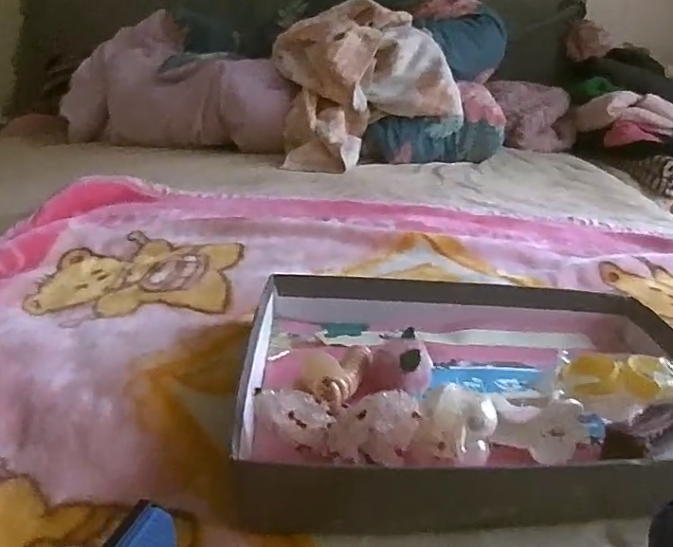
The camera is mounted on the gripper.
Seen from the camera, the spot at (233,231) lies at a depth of 63 cm.
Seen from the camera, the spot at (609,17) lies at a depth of 202 cm.
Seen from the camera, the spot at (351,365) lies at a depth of 35 cm.
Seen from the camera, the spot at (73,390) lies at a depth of 33 cm.
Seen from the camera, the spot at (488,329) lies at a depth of 44 cm.
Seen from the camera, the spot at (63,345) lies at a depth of 39 cm.
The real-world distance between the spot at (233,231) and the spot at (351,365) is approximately 32 cm.
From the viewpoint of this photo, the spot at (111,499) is 25 cm away.
